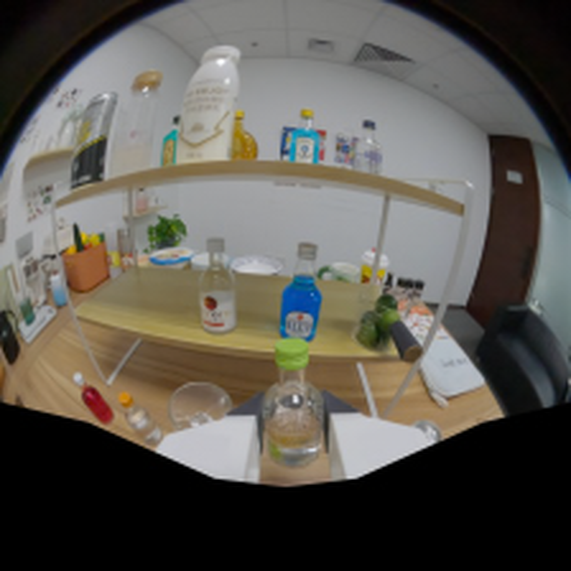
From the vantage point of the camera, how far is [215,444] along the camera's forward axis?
0.066 m

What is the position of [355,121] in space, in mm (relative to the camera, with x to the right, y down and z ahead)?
(631, -1502, 1512)

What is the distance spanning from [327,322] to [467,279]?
2934 millimetres

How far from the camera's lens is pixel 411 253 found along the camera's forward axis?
2029 millimetres

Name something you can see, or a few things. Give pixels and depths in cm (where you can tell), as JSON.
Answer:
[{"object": "wooden table", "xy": [52, 370]}, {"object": "blue-labelled bottle", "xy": [304, 138], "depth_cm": 22.9}, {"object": "small green plant", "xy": [166, 233], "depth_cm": 127.9}, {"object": "green cap", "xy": [291, 353], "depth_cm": 9.7}, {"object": "clear bottle", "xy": [368, 146]}, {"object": "dark door", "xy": [511, 217]}]

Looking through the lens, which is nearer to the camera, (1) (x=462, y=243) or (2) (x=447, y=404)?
(1) (x=462, y=243)

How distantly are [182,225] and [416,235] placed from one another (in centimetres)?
211.7

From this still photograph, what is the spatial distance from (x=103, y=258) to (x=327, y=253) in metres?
1.815

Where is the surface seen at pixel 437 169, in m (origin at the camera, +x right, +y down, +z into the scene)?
(1.551, -1.206, 1.627)

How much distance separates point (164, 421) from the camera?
254 mm

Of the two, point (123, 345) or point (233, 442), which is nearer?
point (233, 442)

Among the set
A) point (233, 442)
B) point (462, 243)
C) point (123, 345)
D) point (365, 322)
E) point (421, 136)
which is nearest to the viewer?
point (233, 442)

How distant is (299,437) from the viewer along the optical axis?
0.097 m

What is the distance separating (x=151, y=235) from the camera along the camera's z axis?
1.245 meters

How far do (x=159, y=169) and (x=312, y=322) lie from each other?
0.647 ft

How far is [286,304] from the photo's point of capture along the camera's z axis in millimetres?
213

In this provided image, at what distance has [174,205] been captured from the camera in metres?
1.806

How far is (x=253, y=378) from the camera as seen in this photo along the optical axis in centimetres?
36.8
